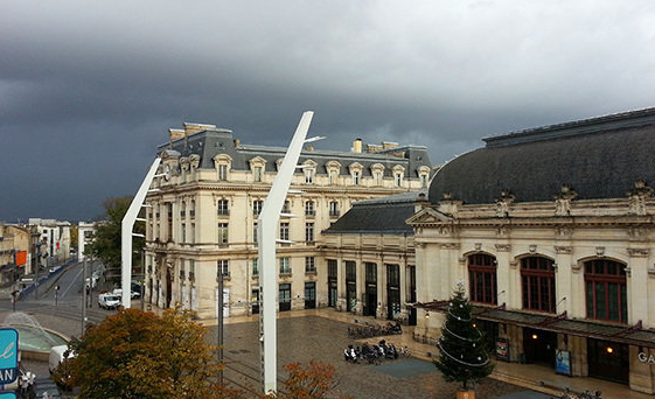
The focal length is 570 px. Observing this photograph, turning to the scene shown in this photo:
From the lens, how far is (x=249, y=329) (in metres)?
55.8

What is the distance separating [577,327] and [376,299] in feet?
95.5

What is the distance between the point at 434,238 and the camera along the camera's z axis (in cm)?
4545

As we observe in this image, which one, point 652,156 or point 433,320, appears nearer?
point 652,156

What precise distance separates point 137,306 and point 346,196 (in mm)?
31520

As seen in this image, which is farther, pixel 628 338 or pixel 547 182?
pixel 547 182

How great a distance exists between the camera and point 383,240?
59.1 metres

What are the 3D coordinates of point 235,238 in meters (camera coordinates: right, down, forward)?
(-10.49, 4.46, 65.07)

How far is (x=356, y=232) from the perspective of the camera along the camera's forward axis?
64.3 m

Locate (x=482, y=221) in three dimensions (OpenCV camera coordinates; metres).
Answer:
(11.34, 1.58, 41.44)

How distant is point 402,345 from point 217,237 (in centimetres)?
2720

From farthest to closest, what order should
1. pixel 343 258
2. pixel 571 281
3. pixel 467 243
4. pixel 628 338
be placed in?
1. pixel 343 258
2. pixel 467 243
3. pixel 571 281
4. pixel 628 338

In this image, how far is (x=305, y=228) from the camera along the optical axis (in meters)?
70.5

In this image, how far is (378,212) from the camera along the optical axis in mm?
64144

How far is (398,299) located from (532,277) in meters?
20.5

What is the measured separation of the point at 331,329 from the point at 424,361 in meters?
15.1

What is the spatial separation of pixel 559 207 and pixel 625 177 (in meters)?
4.21

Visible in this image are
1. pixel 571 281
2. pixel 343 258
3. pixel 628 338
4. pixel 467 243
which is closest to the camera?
pixel 628 338

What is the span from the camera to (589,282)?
35478mm

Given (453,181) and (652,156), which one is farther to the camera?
(453,181)

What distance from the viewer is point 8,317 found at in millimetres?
51679

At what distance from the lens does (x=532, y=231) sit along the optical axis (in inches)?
1509

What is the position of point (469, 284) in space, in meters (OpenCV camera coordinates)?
(10.86, 6.46, 43.27)
